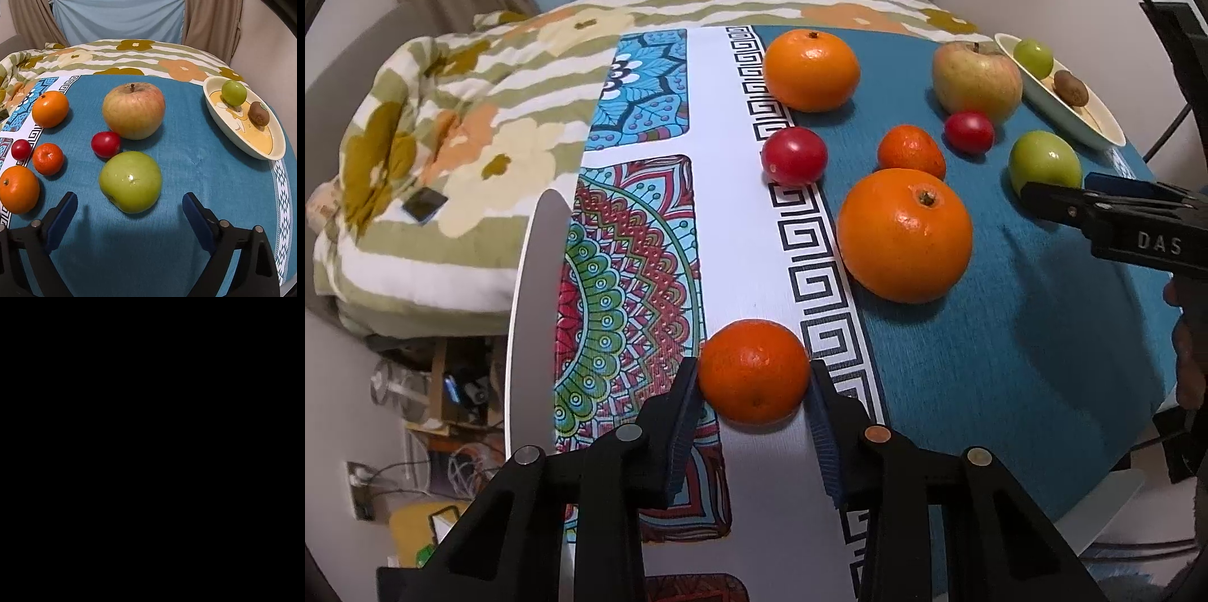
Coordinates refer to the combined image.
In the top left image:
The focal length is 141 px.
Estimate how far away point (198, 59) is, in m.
0.699
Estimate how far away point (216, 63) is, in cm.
71.6
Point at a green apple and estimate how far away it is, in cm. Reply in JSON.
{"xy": [130, 181], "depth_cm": 10.3}
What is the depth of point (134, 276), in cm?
10.1
